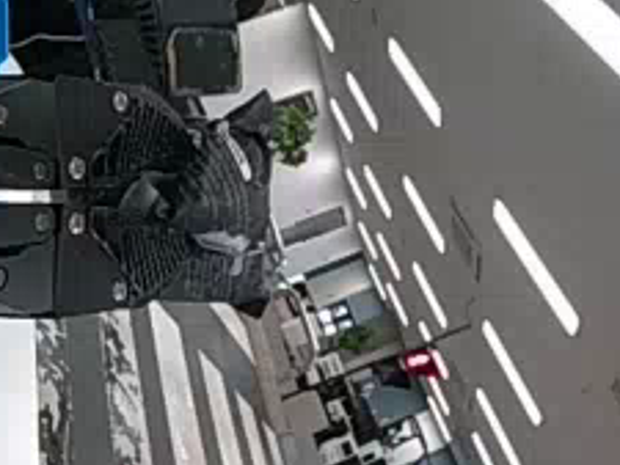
> Calculate the distance from the spot at (169,433) to the spot at (577,353). [meters]
approximately 3.05 m
> Which is the more distant of the spot at (169,433) and the spot at (400,284)?
the spot at (400,284)
> Find the real distance, not the image one, between the spot at (596,254) and the spot at (475,210). [meters]
approximately 2.00 m
> Using depth, how far is the spot at (354,326) from the spot at (555,61) (meters)?
approximately 5.77 m
> I'm trying to figure out if the spot at (596,254) or the spot at (354,326) is closer to the camera. Which?
the spot at (596,254)
> The spot at (475,210) is how far from the camera (meters)?
approximately 5.58 m
> Tell me how far into the scene the spot at (577,353) sits, measured from the camera. [meters]
approximately 4.53 m
> Tell me how far into the scene the spot at (555,61) sits, measured from the camera. [meters]
approximately 3.28 m
